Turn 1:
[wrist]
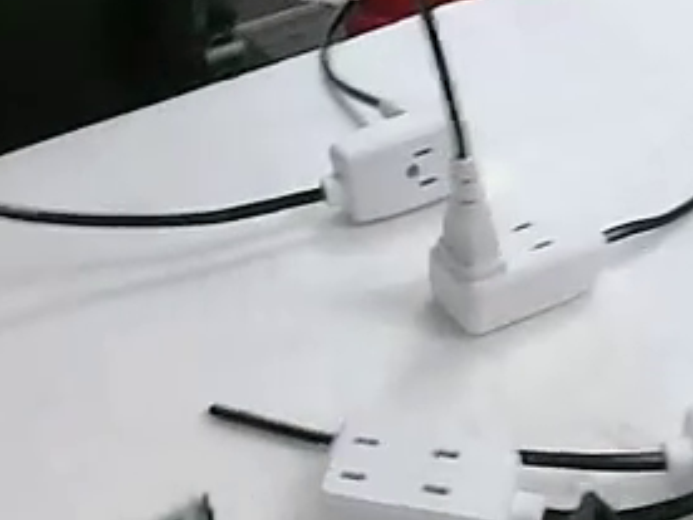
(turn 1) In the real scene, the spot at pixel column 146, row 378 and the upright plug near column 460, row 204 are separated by 4.4 in, point to point.
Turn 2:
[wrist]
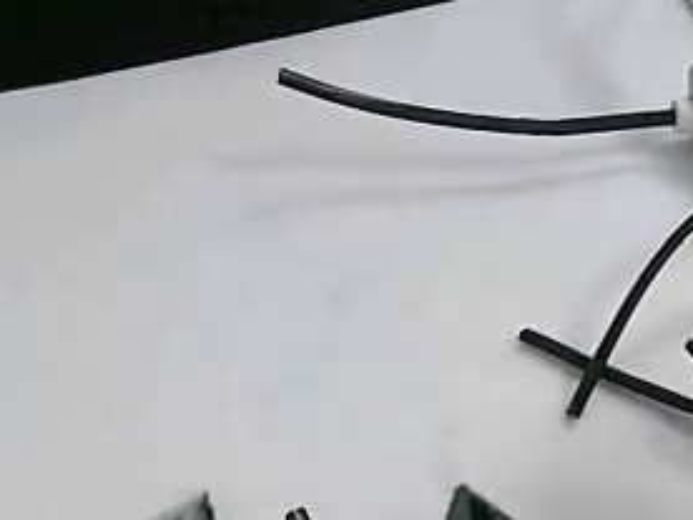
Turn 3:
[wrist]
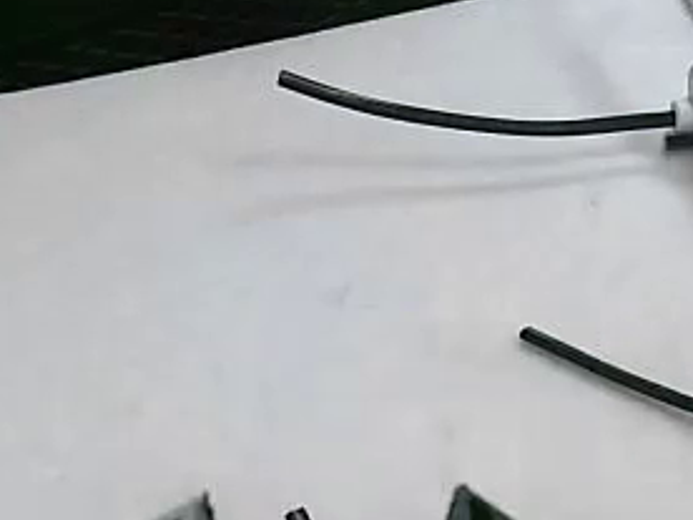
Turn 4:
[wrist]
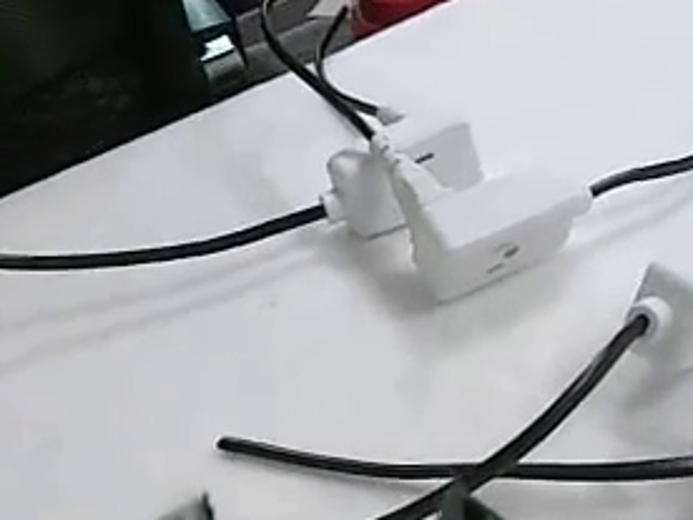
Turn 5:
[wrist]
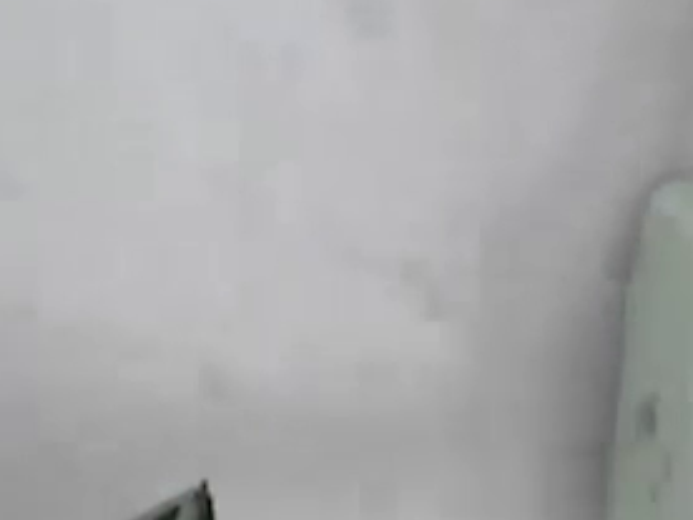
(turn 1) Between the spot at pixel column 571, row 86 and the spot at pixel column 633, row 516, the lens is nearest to the spot at pixel column 633, row 516.
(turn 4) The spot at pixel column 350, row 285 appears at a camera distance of 14.7 in.
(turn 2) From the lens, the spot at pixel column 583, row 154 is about 15.2 in away.
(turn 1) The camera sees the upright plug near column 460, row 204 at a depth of 13.5 in.
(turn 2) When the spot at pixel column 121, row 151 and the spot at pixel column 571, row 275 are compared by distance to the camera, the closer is the spot at pixel column 571, row 275.
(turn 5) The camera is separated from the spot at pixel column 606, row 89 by 4.9 in.
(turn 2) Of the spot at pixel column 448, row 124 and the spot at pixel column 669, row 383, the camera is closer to the spot at pixel column 669, row 383.
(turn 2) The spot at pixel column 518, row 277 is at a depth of 13.4 in.
